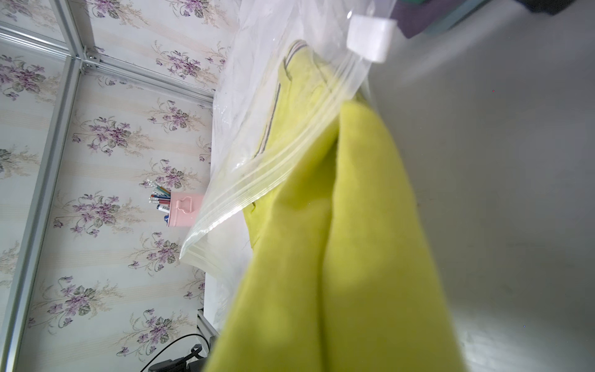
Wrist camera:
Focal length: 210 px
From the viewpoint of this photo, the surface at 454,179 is 5 inches away.
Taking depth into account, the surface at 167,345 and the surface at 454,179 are 33 inches apart.
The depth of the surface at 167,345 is 25 inches.
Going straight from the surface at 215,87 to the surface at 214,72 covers 3 inches.
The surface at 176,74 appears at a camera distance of 29 inches.
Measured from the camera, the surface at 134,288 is 24 inches away.
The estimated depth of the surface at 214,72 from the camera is 29 inches.
